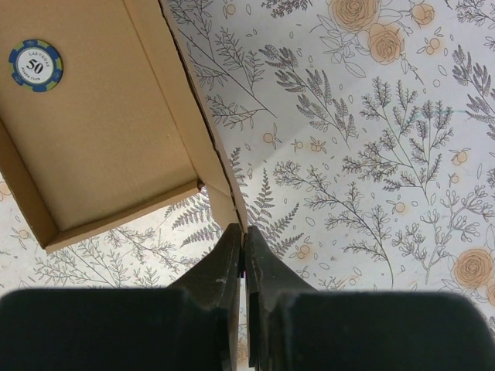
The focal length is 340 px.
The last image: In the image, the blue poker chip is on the left.
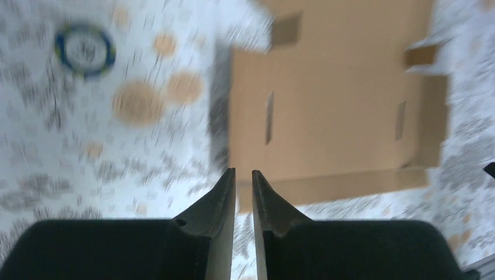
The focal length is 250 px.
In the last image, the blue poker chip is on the left.
